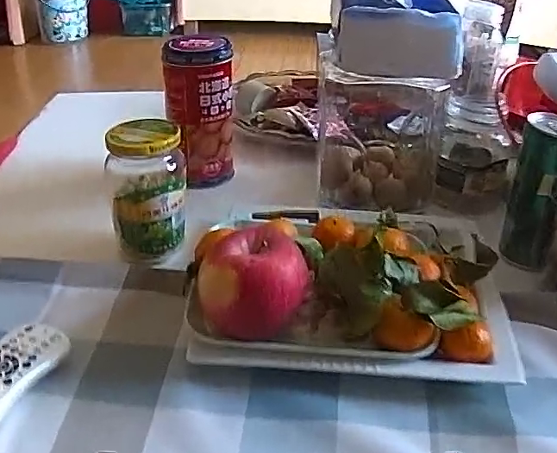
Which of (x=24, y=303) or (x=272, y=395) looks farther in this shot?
(x=24, y=303)

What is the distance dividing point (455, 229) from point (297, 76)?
0.381 metres

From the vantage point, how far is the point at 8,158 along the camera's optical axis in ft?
2.577

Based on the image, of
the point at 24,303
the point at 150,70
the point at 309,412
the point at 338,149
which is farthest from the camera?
the point at 150,70

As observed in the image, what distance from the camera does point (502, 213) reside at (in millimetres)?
673

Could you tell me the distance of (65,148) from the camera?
0.801 metres

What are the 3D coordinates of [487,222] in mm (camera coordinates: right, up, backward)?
(221, 8, -659)

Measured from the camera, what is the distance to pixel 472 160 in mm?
660

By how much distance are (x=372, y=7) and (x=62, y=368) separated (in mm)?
377

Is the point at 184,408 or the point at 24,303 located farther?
the point at 24,303

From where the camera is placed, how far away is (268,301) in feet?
1.375

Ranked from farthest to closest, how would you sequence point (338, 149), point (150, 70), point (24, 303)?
point (150, 70)
point (338, 149)
point (24, 303)

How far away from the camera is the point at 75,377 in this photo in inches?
17.91

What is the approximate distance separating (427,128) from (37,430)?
0.483 meters

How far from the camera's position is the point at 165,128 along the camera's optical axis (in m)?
0.552

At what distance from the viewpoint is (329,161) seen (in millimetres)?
663

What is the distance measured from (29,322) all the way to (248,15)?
2035mm

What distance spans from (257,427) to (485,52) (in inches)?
16.71

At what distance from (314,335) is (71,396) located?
184 mm

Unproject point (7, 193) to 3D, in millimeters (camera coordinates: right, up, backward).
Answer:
(-315, 45, -704)

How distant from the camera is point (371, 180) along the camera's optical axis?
0.684m

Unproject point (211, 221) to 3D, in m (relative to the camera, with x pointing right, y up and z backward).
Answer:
(-0.068, 0.006, -0.652)

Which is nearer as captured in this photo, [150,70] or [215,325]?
[215,325]
